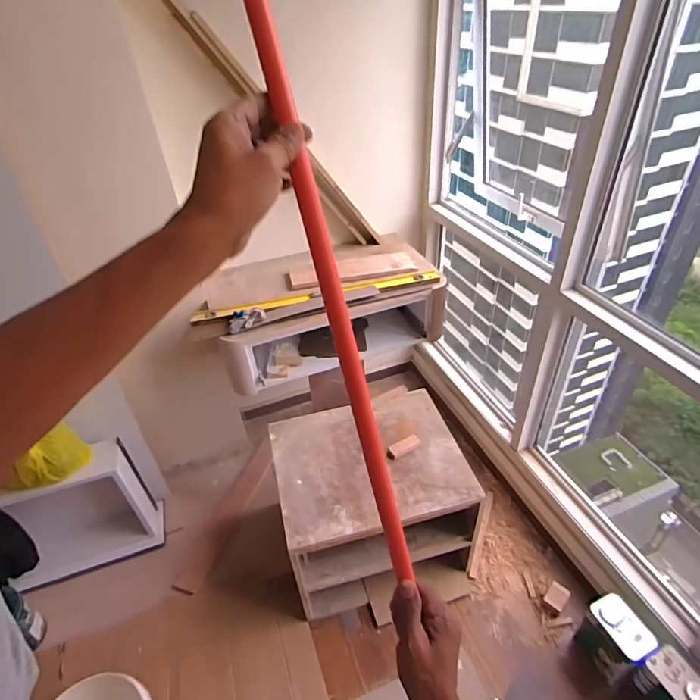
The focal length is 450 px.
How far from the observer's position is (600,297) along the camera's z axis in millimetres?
1336

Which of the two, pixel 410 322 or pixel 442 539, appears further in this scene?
pixel 410 322

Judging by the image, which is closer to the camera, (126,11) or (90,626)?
(126,11)

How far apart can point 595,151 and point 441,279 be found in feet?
2.133

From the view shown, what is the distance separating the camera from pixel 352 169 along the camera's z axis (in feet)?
6.684

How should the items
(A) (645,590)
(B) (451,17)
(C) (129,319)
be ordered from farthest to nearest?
(B) (451,17)
(A) (645,590)
(C) (129,319)

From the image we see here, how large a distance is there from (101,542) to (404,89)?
218.1 cm

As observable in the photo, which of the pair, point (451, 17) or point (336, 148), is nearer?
point (451, 17)

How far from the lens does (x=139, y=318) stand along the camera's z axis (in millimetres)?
327

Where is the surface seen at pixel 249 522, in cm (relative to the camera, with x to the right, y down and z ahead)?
(-41.3, 70.9, 187.0)

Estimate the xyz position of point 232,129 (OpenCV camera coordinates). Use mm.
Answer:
(-88, -167, 344)

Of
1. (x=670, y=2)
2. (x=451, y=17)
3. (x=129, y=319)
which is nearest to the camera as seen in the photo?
(x=129, y=319)

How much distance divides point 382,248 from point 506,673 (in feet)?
5.262

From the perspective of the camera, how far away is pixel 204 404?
212.8cm

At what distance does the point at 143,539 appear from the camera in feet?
6.095

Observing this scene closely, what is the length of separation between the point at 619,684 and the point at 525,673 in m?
0.266

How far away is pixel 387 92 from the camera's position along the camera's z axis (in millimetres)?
1809

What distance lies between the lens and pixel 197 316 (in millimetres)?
1563

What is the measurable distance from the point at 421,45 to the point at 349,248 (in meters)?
0.796

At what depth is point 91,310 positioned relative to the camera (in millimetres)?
305

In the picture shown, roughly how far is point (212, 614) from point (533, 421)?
139.8 cm

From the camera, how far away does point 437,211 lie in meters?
1.959

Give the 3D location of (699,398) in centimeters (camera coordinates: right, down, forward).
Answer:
(85.7, 11.8, 111.5)
